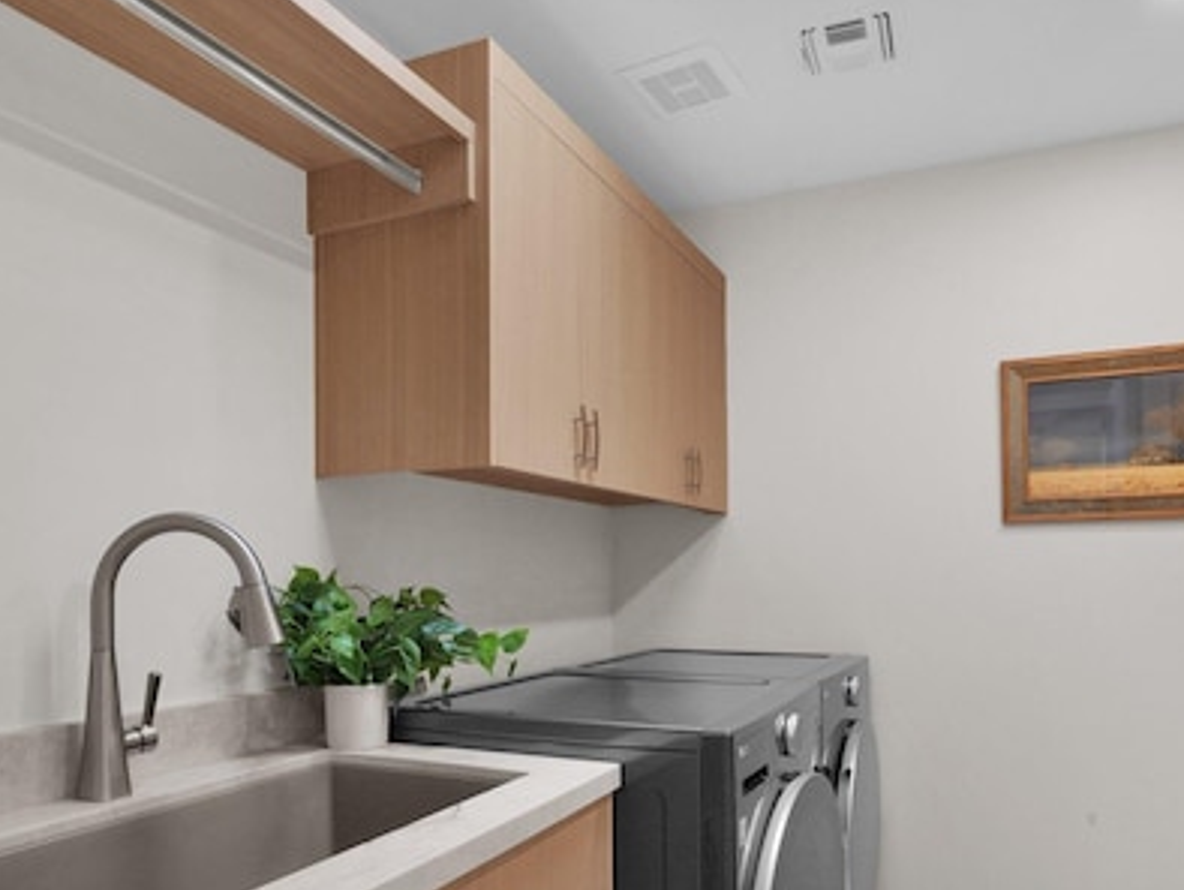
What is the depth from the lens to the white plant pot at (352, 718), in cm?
162.4
